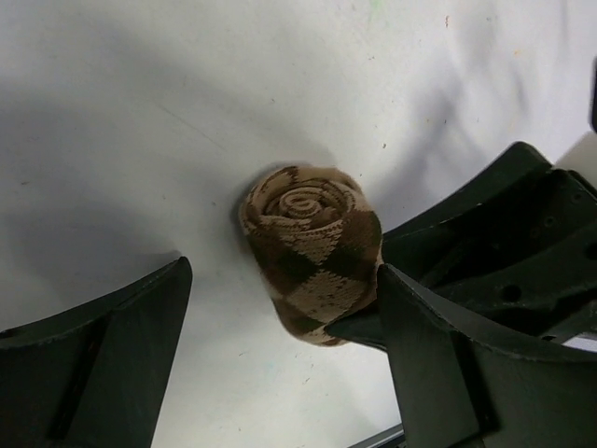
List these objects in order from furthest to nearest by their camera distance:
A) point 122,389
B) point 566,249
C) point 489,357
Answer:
point 566,249 > point 122,389 > point 489,357

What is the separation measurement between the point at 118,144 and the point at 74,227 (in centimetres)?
3.2

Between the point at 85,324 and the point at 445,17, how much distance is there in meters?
0.22

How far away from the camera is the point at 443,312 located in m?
0.09

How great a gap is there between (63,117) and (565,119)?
507 millimetres

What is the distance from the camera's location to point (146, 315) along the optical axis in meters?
0.11

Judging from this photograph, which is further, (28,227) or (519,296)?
(519,296)

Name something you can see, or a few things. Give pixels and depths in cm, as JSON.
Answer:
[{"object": "argyle sock", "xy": [312, 252], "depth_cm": 14.5}]

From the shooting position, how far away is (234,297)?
18.7cm

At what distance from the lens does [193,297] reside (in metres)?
0.17

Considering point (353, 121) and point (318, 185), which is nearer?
point (318, 185)

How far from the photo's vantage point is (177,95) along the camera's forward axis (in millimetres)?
125

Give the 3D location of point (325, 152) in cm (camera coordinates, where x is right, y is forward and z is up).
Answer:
(1.4, 18.4, 3.7)

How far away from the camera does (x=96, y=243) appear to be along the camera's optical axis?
0.13 meters

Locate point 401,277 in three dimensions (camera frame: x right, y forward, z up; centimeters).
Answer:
(3.5, 12.3, -1.7)

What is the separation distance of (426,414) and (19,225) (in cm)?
12.9

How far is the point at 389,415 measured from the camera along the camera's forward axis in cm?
45.7

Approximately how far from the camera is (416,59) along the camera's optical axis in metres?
0.20
